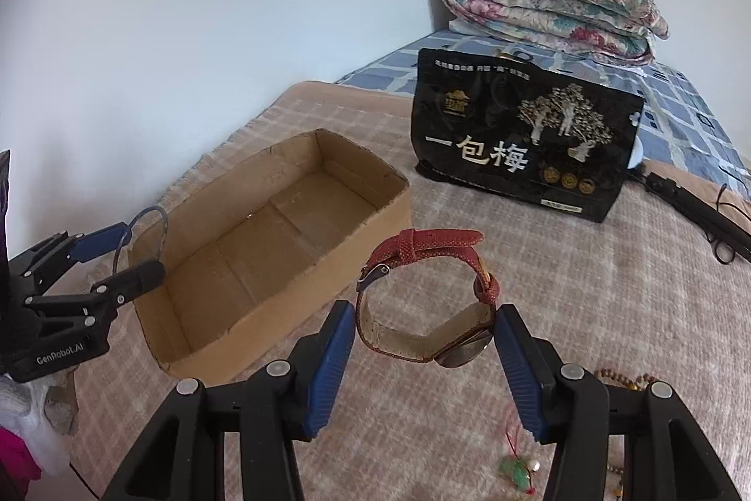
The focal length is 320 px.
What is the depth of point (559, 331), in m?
0.24
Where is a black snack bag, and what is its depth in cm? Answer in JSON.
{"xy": [527, 132], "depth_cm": 30.8}
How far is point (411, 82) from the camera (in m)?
0.63
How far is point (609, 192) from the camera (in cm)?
29.2
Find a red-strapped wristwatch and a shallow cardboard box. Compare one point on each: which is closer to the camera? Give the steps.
Red-strapped wristwatch: pixel (457, 340), depth: about 11.6 cm
Shallow cardboard box: pixel (265, 246), depth: about 30.2 cm
Comparison: 11.6 < 30.2
Closer to the camera: red-strapped wristwatch
